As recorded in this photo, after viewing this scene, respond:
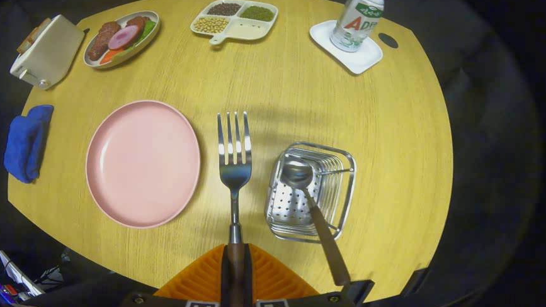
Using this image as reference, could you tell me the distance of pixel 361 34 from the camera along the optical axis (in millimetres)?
273

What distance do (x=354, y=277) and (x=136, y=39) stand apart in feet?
2.10

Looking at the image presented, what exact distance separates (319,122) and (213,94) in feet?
0.56

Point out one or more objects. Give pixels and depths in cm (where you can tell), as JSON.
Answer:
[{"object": "wire cutlery holder", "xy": [311, 190]}, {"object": "fork", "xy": [235, 175]}, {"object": "bottle", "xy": [358, 17]}, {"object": "table", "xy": [283, 82], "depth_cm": 31.6}, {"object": "white toaster", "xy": [47, 52]}, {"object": "blue cloth", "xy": [28, 143]}]

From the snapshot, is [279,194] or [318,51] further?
[318,51]

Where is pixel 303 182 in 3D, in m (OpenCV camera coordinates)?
(0.040, 0.042, 0.264)

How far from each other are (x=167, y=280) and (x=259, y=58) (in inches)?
17.58

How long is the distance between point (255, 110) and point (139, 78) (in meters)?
0.23

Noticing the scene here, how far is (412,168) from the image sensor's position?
0.966 feet

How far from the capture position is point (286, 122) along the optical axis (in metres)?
0.30

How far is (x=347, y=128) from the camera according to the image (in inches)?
11.91

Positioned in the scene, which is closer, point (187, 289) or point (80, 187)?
point (187, 289)

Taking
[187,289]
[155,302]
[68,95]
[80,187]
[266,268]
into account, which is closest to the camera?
[155,302]

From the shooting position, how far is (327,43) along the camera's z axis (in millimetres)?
337

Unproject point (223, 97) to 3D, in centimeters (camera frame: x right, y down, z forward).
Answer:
(-7.3, -10.1, 30.2)

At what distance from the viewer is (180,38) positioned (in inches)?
12.85

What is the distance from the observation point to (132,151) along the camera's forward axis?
0.26 metres

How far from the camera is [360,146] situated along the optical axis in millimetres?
296
